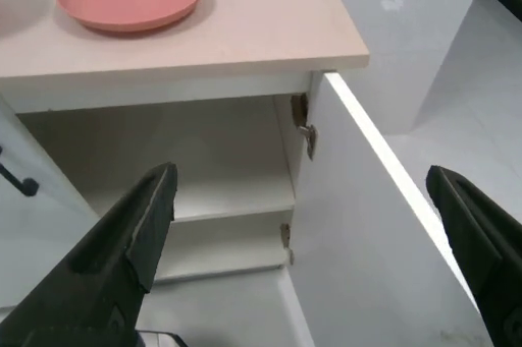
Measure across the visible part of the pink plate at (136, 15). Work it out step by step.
Physical size: about 13.0 cm
Opposite edges: (69, 15), (186, 15)
Apparent size = 186 - 69 = 117 px
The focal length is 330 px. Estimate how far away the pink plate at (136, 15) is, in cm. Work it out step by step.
Distance from the camera = focal length * physical size / apparent size = 330 * 13.0 / 117 = 36.7 cm
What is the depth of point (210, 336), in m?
0.904
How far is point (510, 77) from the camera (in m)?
1.631
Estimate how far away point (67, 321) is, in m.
0.064
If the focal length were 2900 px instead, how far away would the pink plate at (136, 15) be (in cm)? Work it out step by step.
Distance from the camera = focal length * physical size / apparent size = 2900 * 13.0 / 117 = 322.2 cm
